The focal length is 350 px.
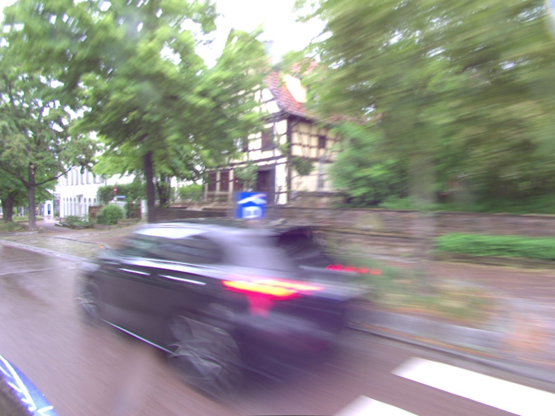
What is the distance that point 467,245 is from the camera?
8060 mm

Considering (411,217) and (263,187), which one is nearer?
(411,217)

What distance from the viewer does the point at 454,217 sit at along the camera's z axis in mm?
8980

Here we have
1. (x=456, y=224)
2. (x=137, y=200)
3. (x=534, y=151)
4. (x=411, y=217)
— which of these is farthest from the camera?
(x=137, y=200)

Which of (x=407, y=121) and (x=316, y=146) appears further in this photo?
(x=316, y=146)

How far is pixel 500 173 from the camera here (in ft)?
28.3

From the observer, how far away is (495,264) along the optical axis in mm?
7806

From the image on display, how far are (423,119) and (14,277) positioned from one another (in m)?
9.76

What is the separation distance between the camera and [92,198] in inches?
1353

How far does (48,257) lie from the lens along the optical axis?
12.6m

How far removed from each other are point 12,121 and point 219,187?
45.4ft

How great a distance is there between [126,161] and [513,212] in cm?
1441

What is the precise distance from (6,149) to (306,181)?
22289 mm

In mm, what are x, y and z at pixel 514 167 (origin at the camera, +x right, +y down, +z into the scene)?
(6497, -1065, 9199)

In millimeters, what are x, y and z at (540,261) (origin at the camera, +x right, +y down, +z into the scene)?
(5503, 1087, 7022)

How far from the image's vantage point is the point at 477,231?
858 cm

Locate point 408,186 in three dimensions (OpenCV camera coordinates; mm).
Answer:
(4526, -720, 11749)

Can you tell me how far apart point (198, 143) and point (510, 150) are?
345 inches

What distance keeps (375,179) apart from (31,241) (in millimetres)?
20144

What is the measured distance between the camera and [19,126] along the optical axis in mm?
24093

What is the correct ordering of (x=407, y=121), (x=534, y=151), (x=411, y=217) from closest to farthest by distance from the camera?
(x=407, y=121) < (x=534, y=151) < (x=411, y=217)

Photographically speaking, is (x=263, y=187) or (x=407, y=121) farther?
(x=263, y=187)

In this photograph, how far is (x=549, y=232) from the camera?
24.8 feet
